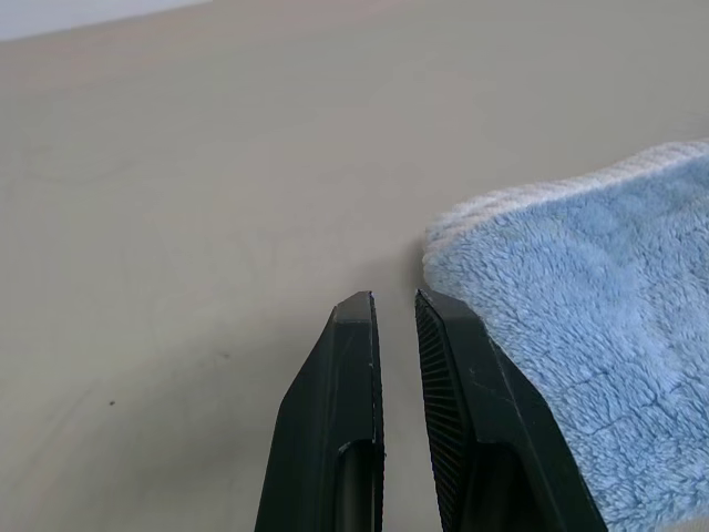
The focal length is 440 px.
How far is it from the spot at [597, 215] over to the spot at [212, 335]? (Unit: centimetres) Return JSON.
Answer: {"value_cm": 14.0}
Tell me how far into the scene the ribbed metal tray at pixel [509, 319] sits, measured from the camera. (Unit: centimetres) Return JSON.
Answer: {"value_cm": null}
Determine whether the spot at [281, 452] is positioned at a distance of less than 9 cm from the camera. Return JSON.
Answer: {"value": true}
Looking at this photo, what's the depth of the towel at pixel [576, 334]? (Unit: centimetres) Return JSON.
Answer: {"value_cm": 10.9}
